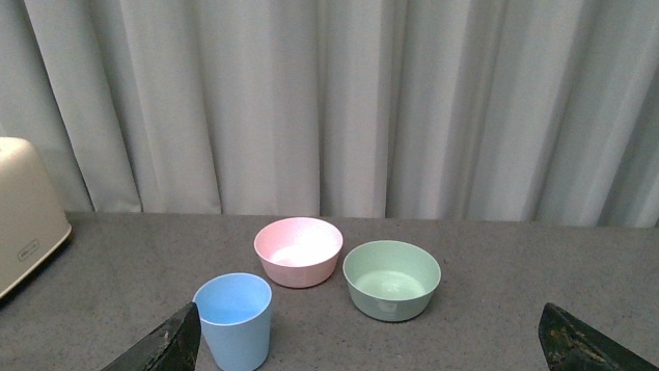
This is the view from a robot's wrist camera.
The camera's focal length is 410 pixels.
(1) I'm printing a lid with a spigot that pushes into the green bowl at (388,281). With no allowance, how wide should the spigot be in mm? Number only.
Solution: 109
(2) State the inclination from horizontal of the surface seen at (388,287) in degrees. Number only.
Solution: 8
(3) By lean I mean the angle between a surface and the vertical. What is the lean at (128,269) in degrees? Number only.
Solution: 90
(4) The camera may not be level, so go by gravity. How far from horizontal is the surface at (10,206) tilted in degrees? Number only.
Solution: 89
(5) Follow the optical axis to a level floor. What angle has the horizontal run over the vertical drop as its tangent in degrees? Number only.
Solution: 65
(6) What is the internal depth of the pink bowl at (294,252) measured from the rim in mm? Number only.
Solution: 43
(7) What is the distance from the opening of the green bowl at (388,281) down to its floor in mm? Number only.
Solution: 43
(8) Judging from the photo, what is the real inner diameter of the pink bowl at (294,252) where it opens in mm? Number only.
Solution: 112
